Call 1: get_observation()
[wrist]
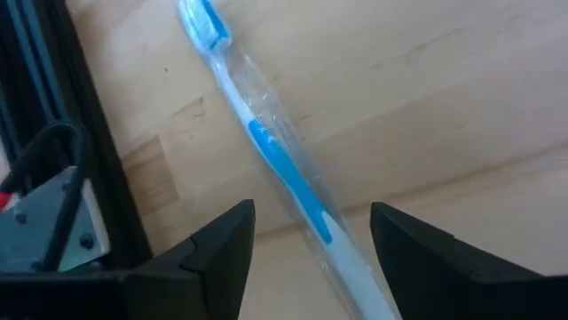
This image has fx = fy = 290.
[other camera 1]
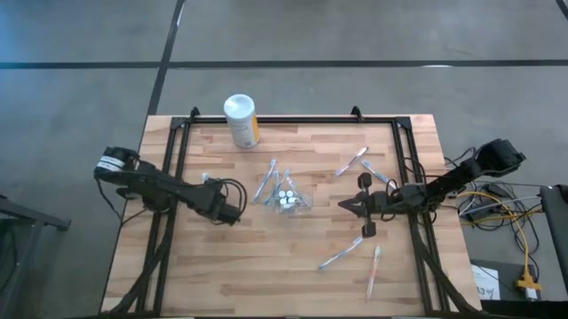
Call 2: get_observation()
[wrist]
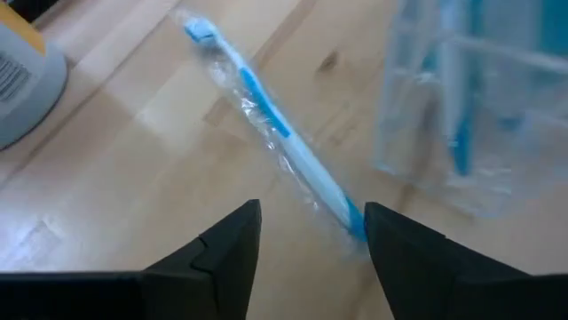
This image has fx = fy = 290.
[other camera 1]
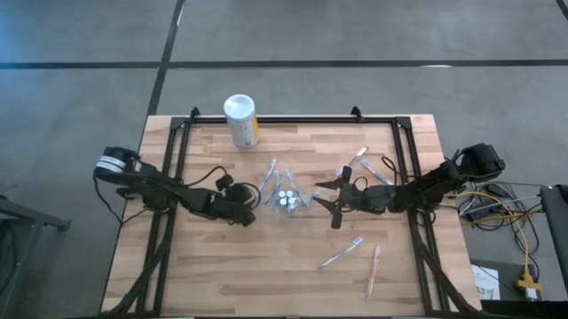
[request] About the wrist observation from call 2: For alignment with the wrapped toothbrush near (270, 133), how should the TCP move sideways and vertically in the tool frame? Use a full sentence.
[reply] The horizontal and vertical correction to target the wrapped toothbrush near (270, 133) is 2 cm left and 2 cm up.
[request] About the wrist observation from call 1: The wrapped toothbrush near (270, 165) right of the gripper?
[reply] No
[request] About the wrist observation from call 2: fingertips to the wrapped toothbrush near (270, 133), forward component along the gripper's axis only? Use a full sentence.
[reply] Depth-wise, along the approach, the wrapped toothbrush near (270, 133) lies in front of the fingers by 6 cm.
